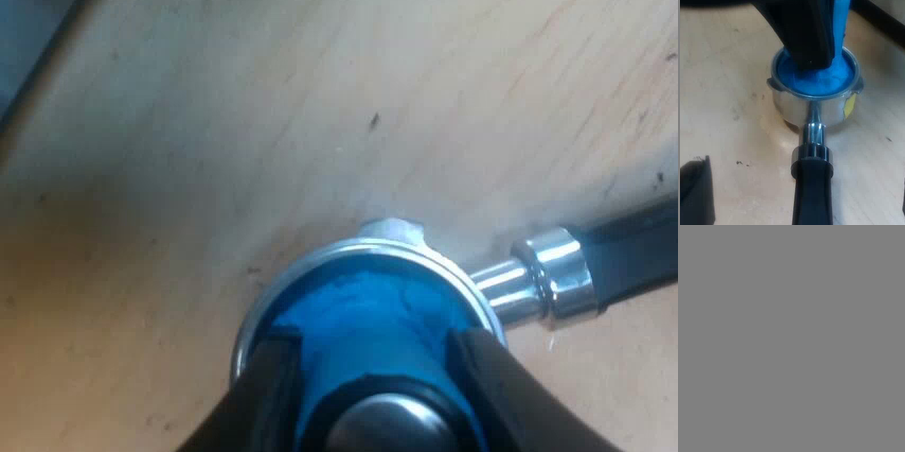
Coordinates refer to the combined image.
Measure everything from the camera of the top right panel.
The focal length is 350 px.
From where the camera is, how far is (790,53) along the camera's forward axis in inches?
7.81

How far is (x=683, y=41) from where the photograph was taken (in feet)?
0.979

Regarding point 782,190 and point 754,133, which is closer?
point 782,190

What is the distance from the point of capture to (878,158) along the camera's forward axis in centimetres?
23.9

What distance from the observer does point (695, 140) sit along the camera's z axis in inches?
9.54

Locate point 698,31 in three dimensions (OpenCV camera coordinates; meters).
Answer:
(-0.081, -0.070, 0.306)

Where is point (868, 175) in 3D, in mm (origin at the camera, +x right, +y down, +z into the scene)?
(51, 42, 231)

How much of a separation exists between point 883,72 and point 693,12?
17.8 cm

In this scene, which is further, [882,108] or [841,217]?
[882,108]

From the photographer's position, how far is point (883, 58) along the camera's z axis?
11.64 inches

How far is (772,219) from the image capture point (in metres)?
0.212

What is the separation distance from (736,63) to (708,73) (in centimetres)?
2.4

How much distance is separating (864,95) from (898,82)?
33 mm

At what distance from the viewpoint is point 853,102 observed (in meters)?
0.237

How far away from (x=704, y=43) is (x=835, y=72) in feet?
0.433

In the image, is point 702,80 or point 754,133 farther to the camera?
point 702,80

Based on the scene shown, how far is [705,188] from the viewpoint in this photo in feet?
0.325
